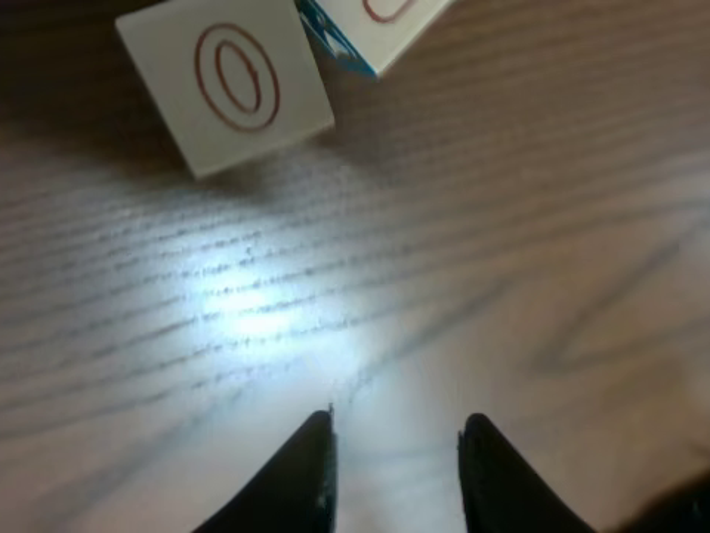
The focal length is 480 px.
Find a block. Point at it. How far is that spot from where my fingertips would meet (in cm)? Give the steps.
Where the fingertips would meet: at (393, 437), depth: about 9.5 cm
Block: at (219, 51), depth: about 8.6 cm
Forward = object depth - fingertip depth = 8.6 - 9.5 = -0.9 cm
Right of the fingertips: about -3.1 cm
Down from the fingertips: about -7.3 cm
Straight-line distance = sqrt(forward^2 + right^2 + down^2) = sqrt((-0.9)^2 + (-3.1)^2 + (-7.3)^2) = 8.0 cm
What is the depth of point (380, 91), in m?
0.13
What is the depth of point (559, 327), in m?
0.19
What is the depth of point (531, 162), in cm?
15.6
